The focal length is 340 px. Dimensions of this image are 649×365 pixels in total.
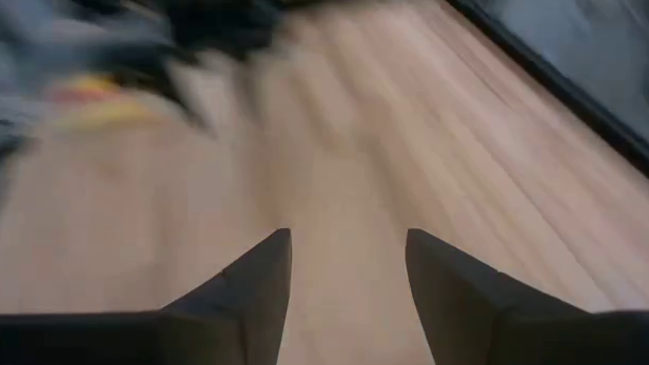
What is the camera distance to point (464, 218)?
1.146 ft

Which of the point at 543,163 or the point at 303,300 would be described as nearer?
the point at 303,300

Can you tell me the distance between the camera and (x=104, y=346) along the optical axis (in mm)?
34

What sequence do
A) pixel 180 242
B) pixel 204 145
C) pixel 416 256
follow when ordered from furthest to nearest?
pixel 204 145 > pixel 180 242 > pixel 416 256

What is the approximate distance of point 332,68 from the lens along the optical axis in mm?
506

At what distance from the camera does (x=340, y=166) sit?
40.0cm

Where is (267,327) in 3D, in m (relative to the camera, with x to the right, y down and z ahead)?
(-0.012, 0.031, 0.071)

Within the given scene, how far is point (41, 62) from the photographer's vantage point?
0.52m

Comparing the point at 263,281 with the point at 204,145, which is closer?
the point at 263,281

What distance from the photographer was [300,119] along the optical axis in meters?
0.45

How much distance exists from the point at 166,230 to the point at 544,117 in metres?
0.46

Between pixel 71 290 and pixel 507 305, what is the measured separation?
404mm

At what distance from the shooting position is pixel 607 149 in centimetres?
38.7

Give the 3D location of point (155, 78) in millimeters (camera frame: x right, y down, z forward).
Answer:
(-151, -93, 302)

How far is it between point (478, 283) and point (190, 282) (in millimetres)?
316

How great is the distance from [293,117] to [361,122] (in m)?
0.09

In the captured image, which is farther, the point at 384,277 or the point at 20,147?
the point at 20,147

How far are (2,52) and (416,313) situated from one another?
615 mm

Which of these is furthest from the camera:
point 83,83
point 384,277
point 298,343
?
point 83,83

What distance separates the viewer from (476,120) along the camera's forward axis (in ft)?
1.40

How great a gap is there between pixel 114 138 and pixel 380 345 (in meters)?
0.42

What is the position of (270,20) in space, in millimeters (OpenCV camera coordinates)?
(-56, -168, 352)

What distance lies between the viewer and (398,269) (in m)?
0.32
